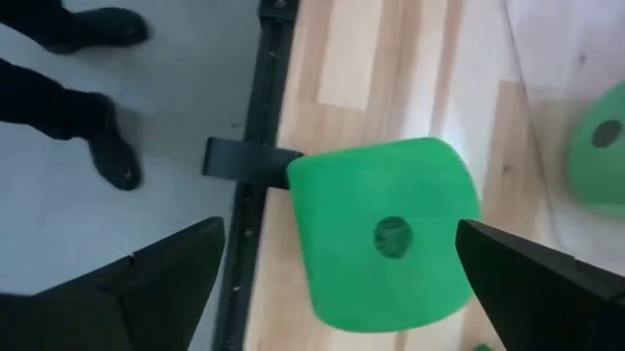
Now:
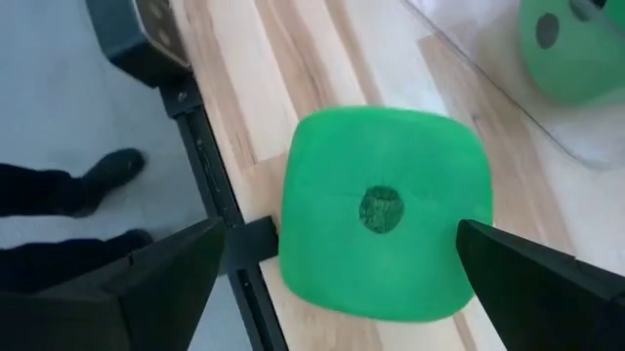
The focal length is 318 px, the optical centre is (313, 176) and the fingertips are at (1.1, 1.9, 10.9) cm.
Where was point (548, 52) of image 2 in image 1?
[595, 150]
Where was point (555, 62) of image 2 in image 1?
[593, 163]
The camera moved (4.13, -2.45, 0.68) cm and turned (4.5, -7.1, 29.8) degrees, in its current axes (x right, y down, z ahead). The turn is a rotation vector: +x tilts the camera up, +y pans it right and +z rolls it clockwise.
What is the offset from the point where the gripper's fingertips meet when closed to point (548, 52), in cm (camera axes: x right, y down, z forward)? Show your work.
Same point in image 1: (595, 150)
Lens distortion: small
Without the rotation = (595, 150) rotated by (-4.5, 7.1, -29.8) degrees = (613, 12)
Disparity in x = 613 - 548 = 65 px
Pixels from centre = 613 - 313 = 300 px
Depth = (focal length * move right - pixels from centre * move ahead) / disparity = (318 * 4.13 - 300 * 0.68) / 65 = (1313.34 - 204) / 65 = 1109.34 / 65 = 17.1 cm
Right of the camera ~ 12.8 cm
Down from the camera ~ -6.8 cm
From the fingertips = (right, down, depth) - fingertips = (12.8, -6.8, 17.1) - (1.1, 1.9, 10.9) = (11.7, -8.7, 6.2) cm
If I closed now, would that point be between the fingertips? no
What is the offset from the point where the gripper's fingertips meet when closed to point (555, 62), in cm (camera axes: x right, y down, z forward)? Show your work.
Same point in image 1: (593, 163)
Lens distortion: small
Without the rotation = (593, 163) rotated by (-4.5, 7.1, -29.8) degrees = (620, 25)
Disparity in x = 620 - 555 = 65 px
Pixels from centre = 620 - 313 = 307 px
Depth = (focal length * move right - pixels from centre * move ahead) / disparity = (318 * 4.13 - 307 * 0.68) / 65 = (1313.34 - 208.76) / 65 = 1104.58 / 65 = 17.0 cm
Right of the camera = (x - centre x) * depth / focal length = (555 - 313) * 17.0 / 318 = 12.9 cm
Down from the camera = (y - centre y) * depth / focal length = (62 - 176) * 17.0 / 318 = -6.1 cm
From the fingertips = (right, down, depth) - fingertips = (12.9, -6.1, 17.0) - (1.1, 1.9, 10.9) = (11.8, -8.0, 6.1) cm
If I closed now, would that point be between the fingertips? no
